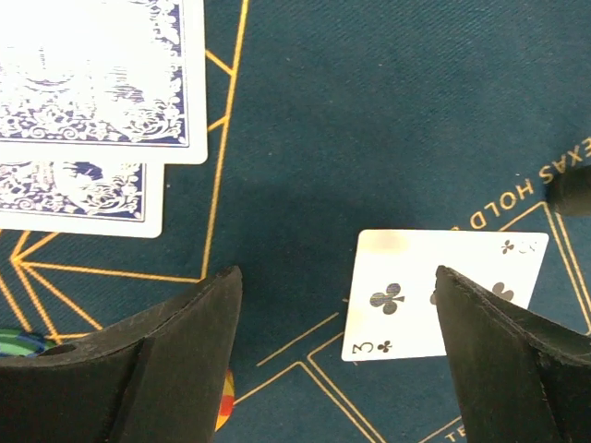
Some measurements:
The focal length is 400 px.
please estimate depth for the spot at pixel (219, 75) Roughly 12.9 cm.
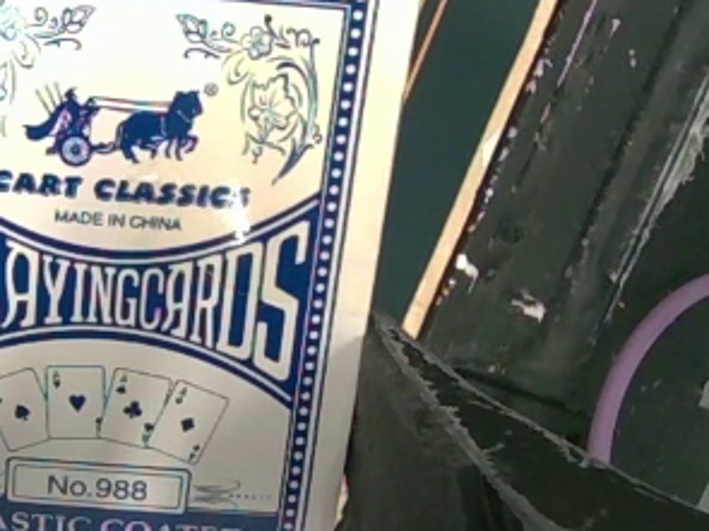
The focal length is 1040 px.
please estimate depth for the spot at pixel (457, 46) Roughly 37.7 cm.
